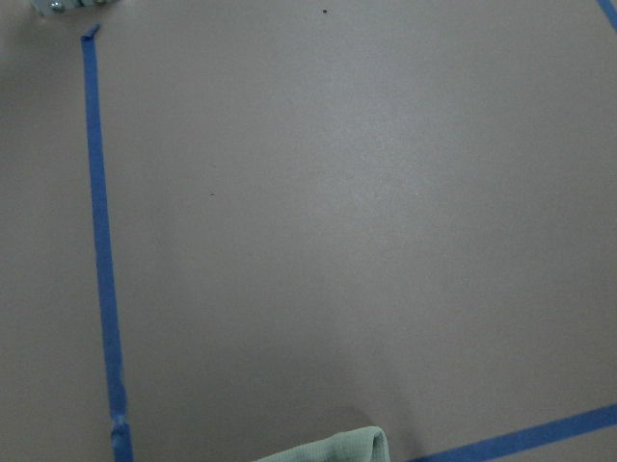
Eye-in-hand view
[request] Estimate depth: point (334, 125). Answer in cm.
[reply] I'd say 31 cm.
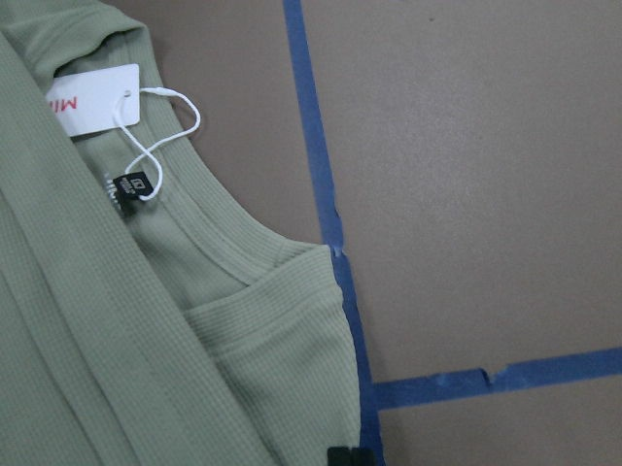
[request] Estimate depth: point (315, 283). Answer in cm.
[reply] I'd say 19 cm.
